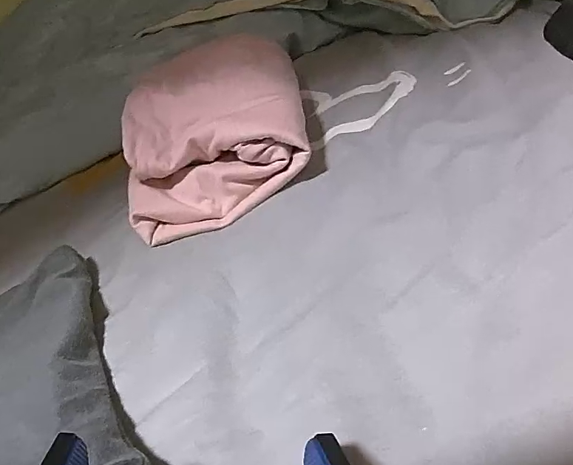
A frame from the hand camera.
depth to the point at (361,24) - 45 centimetres
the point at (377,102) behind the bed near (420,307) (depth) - 14 centimetres
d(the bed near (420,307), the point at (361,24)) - 39 centimetres
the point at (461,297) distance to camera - 16 centimetres
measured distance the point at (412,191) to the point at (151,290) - 14 centimetres
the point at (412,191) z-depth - 21 centimetres
